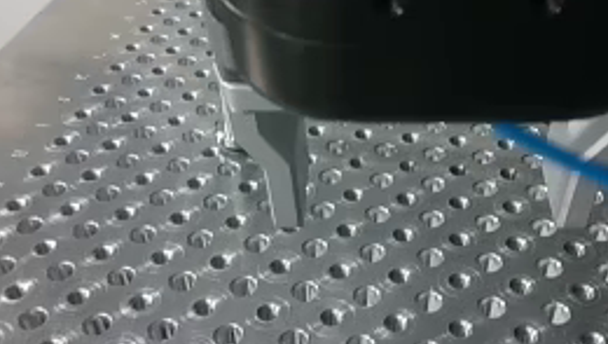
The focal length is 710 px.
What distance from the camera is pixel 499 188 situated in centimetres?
26.8

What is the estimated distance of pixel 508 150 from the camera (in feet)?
0.940

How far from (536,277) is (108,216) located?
151 millimetres

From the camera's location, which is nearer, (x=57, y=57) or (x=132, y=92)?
(x=132, y=92)

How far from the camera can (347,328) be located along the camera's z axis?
0.218m

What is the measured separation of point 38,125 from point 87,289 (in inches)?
4.04

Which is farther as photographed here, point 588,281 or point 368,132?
point 368,132

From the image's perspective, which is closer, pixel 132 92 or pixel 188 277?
pixel 188 277

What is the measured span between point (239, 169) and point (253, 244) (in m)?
0.041

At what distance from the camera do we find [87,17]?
1.280ft

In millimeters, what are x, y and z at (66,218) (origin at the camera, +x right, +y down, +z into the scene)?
(-84, 17, 263)

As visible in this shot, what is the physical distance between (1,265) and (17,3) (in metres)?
1.246

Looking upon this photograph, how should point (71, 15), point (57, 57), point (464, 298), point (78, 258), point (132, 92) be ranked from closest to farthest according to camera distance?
point (464, 298) → point (78, 258) → point (132, 92) → point (57, 57) → point (71, 15)

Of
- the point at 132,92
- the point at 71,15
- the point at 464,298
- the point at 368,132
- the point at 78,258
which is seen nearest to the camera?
the point at 464,298

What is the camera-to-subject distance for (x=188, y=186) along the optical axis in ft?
0.905

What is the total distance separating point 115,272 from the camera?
0.242m

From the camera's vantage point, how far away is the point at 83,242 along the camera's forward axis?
25.3 cm

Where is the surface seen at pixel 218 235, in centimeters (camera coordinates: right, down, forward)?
(-3.0, 2.2, 25.4)

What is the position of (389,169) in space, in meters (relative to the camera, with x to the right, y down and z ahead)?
(0.034, -0.001, 0.279)

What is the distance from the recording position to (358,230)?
25.2cm

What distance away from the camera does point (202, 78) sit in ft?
1.108

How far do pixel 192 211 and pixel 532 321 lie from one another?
12.5cm

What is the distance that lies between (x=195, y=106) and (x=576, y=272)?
175mm
